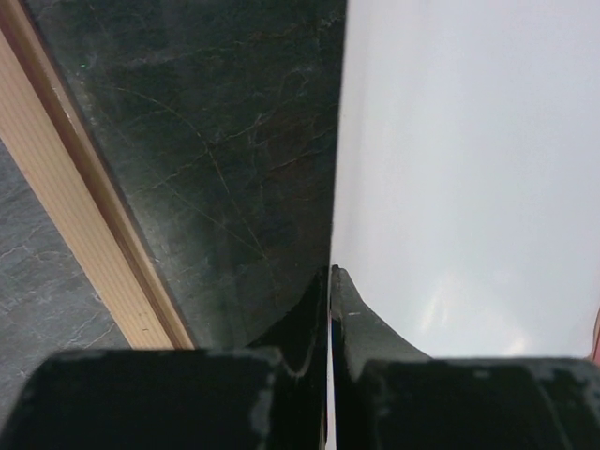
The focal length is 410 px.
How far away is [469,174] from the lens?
0.219 metres

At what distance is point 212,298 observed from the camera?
0.672ft

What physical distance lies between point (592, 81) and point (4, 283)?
0.305 m

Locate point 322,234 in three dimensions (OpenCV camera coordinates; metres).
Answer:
(0.012, 0.005, 0.209)

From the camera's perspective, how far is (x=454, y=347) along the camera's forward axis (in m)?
0.279

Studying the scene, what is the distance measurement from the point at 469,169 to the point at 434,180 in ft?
0.074

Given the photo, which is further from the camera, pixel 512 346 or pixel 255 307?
pixel 512 346

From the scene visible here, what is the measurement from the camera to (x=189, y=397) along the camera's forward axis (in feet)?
0.106

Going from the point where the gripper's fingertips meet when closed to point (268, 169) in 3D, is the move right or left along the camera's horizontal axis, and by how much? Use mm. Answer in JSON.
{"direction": "left", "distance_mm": 25}

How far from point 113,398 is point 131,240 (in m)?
0.154

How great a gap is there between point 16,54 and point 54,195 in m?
0.044

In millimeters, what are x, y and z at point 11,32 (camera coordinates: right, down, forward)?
(-86, -58, 130)

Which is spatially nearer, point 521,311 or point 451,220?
point 451,220

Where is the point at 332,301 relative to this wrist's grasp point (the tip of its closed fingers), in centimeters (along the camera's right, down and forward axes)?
(-0.3, 0.1, -4.2)

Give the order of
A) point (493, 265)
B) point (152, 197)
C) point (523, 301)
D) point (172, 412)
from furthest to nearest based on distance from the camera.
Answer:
point (523, 301) > point (493, 265) > point (152, 197) > point (172, 412)

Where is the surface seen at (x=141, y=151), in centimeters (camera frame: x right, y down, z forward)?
(-6.2, -2.9, 16.6)

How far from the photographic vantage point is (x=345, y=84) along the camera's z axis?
0.591 ft

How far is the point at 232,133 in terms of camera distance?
0.175 m

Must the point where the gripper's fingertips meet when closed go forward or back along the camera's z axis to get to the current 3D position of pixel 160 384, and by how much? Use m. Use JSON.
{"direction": "back", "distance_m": 0.116}

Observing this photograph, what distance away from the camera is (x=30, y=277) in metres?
0.174

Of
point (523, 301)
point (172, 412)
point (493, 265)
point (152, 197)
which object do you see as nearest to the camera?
point (172, 412)

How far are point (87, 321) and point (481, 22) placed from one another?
0.746 feet

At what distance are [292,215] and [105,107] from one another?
0.294 ft

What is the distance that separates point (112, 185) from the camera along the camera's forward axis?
6.60 inches

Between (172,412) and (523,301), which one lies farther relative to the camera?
(523,301)

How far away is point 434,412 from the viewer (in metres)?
0.030

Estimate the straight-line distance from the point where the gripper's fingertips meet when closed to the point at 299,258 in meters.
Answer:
0.064
